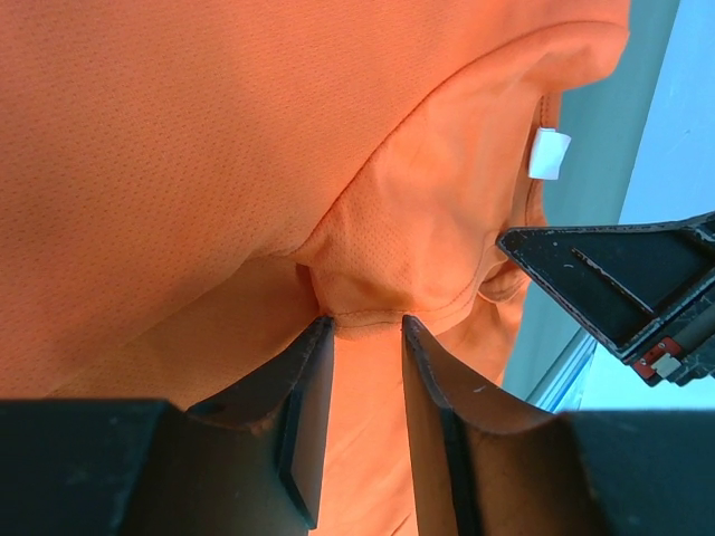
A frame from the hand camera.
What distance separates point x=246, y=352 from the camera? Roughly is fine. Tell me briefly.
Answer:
The range from the camera to point x=246, y=352 is 13 centimetres.
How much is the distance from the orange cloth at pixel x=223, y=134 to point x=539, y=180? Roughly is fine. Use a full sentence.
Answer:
A string stretched from the orange cloth at pixel x=223, y=134 to point x=539, y=180 would measure 20 centimetres.
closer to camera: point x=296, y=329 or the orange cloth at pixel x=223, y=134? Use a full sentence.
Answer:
Comparing how far point x=296, y=329 and the orange cloth at pixel x=223, y=134 are from the camera, the nearer is the orange cloth at pixel x=223, y=134.
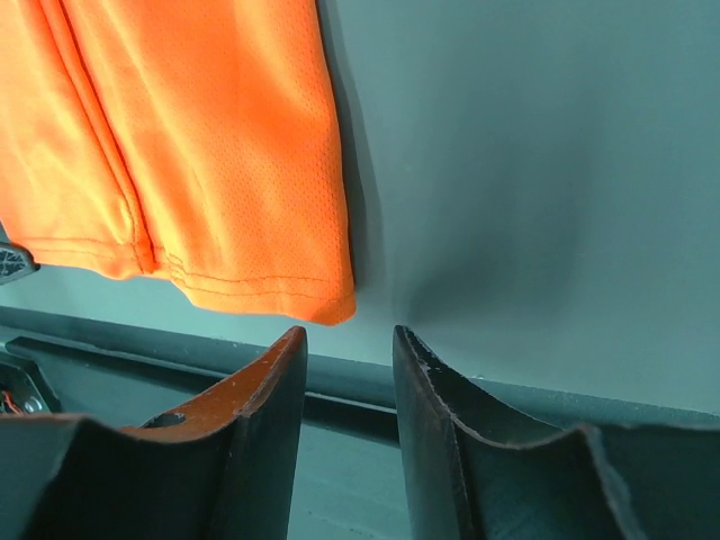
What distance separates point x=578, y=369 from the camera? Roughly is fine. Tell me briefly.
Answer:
The range from the camera to point x=578, y=369 is 13 centimetres.
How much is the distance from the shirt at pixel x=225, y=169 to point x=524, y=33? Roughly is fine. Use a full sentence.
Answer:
A string stretched from the shirt at pixel x=225, y=169 to point x=524, y=33 would measure 9 centimetres.
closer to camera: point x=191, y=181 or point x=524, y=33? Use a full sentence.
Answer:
Comparing how far point x=191, y=181 and point x=524, y=33 are from the camera, the nearer is point x=524, y=33.
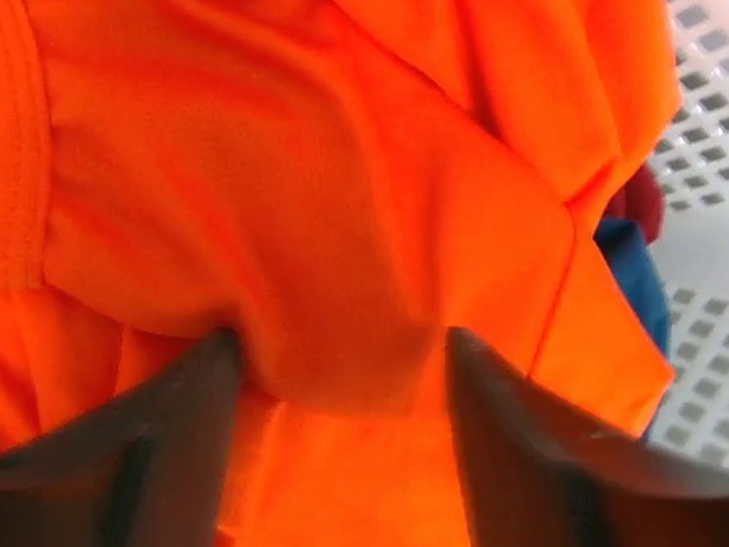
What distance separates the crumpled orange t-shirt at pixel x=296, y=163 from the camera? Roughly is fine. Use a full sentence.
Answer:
The range from the camera to the crumpled orange t-shirt at pixel x=296, y=163 is 13 centimetres.
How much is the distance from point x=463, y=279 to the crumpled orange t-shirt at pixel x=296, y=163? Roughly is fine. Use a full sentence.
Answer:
A string stretched from point x=463, y=279 to the crumpled orange t-shirt at pixel x=296, y=163 would measure 4 centimetres.
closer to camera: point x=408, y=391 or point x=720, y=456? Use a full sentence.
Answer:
Comparing how far point x=408, y=391 and point x=720, y=456 are from the camera, the nearer is point x=408, y=391.
